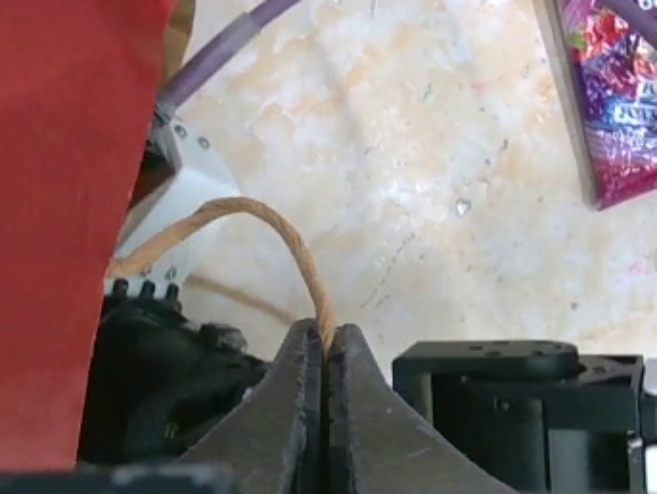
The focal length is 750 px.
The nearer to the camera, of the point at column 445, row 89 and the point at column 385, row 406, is the point at column 385, row 406.
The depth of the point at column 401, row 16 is 398 millimetres.
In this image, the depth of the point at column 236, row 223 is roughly 376 millimetres.
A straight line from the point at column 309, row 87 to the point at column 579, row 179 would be 166 millimetres long.
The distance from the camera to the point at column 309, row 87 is 385 millimetres.
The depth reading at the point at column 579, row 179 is 429 millimetres.
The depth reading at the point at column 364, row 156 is 394 millimetres.
